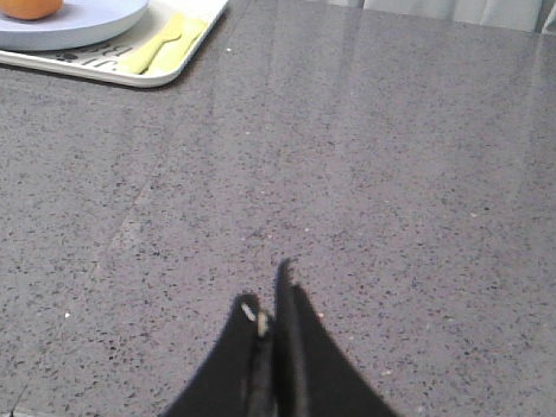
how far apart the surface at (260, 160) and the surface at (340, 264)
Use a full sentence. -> The estimated distance from the surface at (340, 264) to the surface at (260, 160) is 11.7 cm.
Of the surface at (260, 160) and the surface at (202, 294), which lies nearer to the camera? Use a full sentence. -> Depth-wise, of the surface at (260, 160) and the surface at (202, 294), the nearer is the surface at (202, 294).
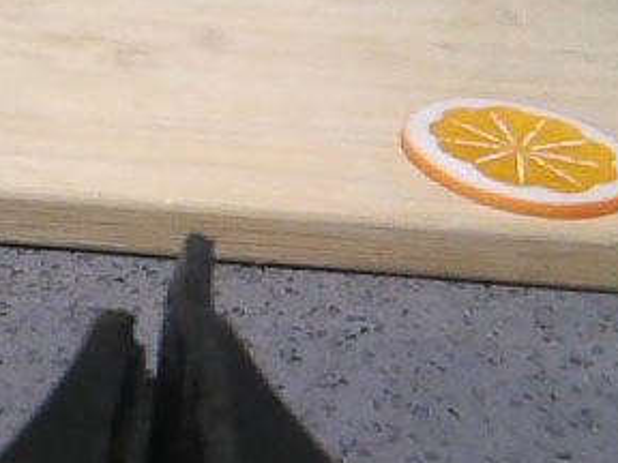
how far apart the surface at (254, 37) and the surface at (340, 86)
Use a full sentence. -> The estimated distance from the surface at (340, 86) to the surface at (254, 37) is 4.2 cm.
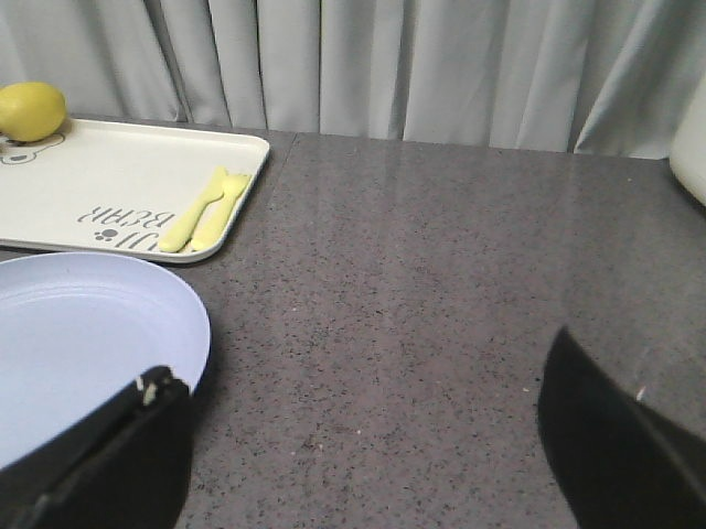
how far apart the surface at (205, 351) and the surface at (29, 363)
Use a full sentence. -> The estimated distance from the surface at (29, 363) to the surface at (205, 351) is 12.8 cm.
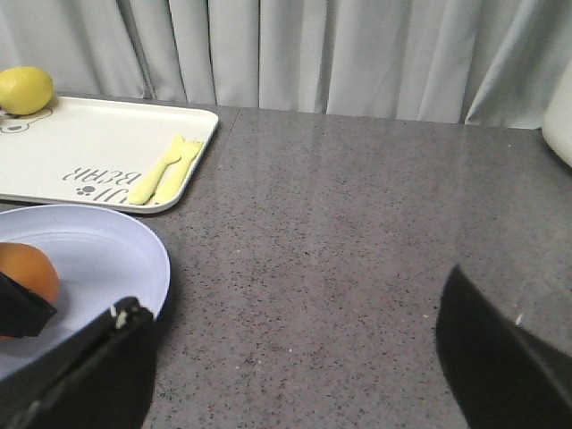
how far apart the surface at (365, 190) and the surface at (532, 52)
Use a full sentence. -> The estimated distance from the surface at (532, 52) to the surface at (365, 190) is 36.4 cm.
